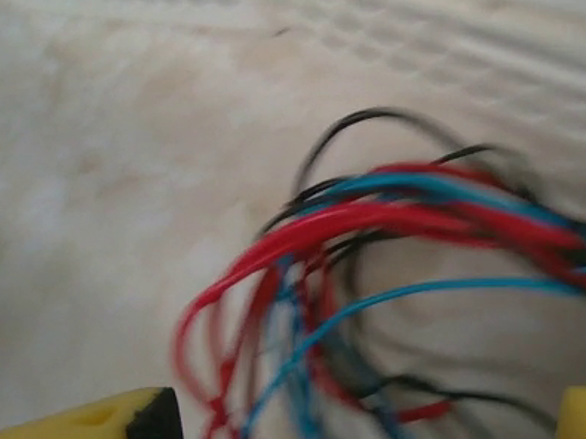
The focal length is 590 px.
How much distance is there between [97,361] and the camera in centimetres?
21.3

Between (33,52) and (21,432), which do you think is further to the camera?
(33,52)

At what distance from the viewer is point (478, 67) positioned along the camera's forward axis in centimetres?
14.8

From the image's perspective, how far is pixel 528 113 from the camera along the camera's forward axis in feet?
0.514

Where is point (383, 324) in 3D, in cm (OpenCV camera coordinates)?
(2.7, 3.0, 17.0)

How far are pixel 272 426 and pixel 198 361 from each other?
0.116 feet

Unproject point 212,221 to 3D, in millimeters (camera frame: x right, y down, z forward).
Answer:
(-28, 1, 217)

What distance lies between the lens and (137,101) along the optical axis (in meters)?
0.268

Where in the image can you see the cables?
(380, 263)

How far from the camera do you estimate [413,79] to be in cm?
18.5

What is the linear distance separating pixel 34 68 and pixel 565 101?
27.6 cm

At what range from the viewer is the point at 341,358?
0.167m

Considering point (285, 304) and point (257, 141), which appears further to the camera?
point (257, 141)

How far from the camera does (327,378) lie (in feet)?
0.541

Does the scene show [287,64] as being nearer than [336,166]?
No

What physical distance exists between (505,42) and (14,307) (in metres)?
0.209

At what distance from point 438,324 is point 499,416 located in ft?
0.096

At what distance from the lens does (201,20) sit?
259 mm
